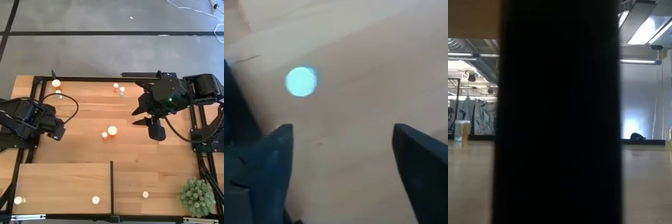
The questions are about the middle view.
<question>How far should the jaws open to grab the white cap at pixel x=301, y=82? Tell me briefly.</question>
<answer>Roughly 3.0 cm.</answer>
